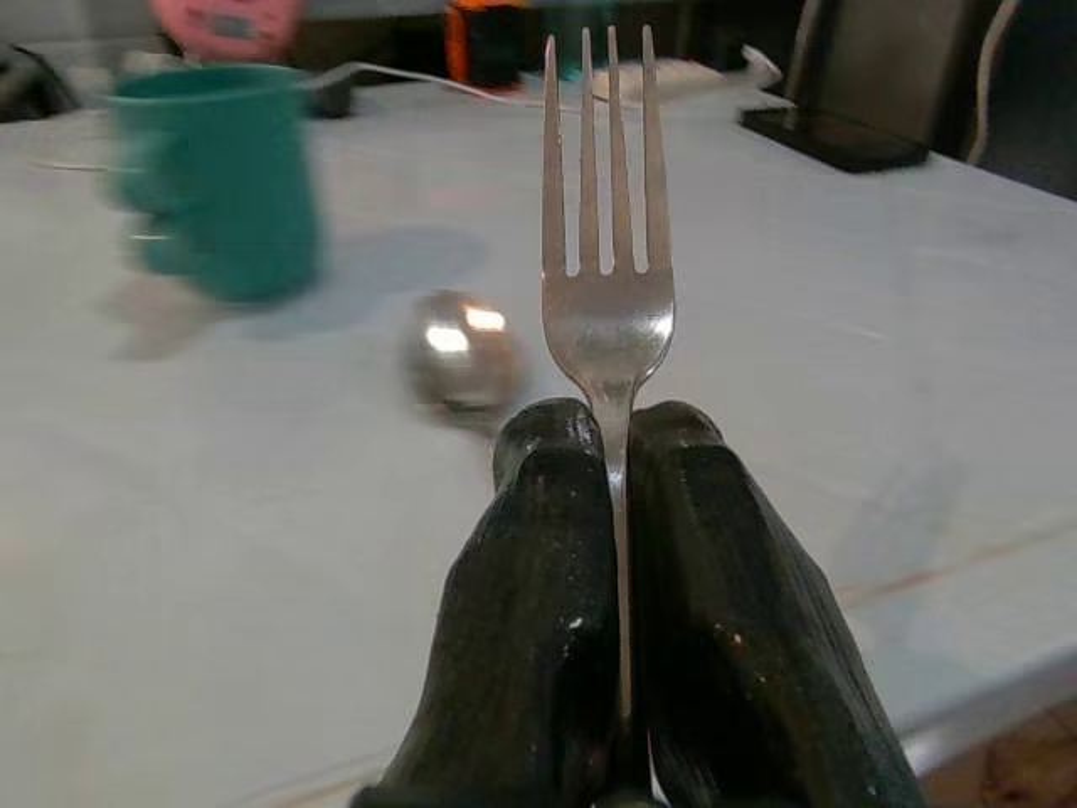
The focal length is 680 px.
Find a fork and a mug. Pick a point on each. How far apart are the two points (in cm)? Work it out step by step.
Fork: pixel (608, 324), depth ≈ 11.1 cm
Mug: pixel (189, 167), depth ≈ 25.9 cm
Difference across the image ≈ 16.3 cm
Depth difference = 25.9 - 11.1 = 14.8 cm
Total distance = √(difference across the image² + depth difference²) = √(16.3² + 14.8²) = 22.0 cm
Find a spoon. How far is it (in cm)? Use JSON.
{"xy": [461, 354], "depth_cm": 24.3}
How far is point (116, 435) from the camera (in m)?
0.241
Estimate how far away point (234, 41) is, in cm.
59.1
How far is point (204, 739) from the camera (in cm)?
15.2
